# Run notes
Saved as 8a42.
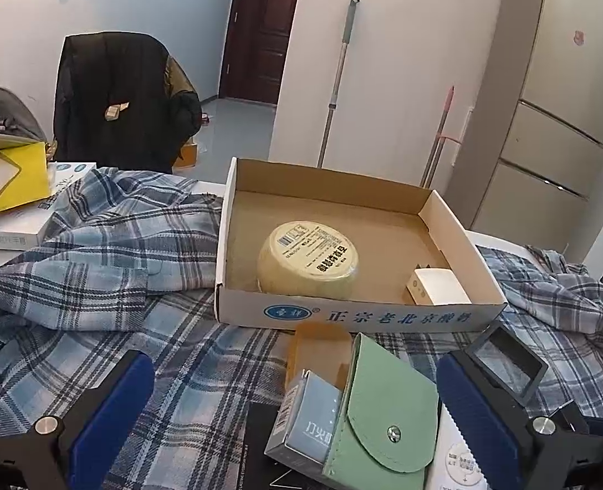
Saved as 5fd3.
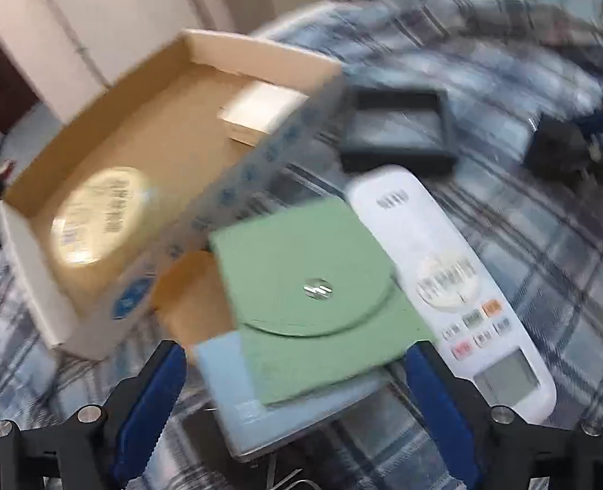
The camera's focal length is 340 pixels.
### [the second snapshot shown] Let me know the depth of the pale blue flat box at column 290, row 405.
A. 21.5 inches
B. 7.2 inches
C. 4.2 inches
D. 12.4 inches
C

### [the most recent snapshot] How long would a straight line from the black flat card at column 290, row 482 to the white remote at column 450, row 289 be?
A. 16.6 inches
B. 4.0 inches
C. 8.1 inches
B

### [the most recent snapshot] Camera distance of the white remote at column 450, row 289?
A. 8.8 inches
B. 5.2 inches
B

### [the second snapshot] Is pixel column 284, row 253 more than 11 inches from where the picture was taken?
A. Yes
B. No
B

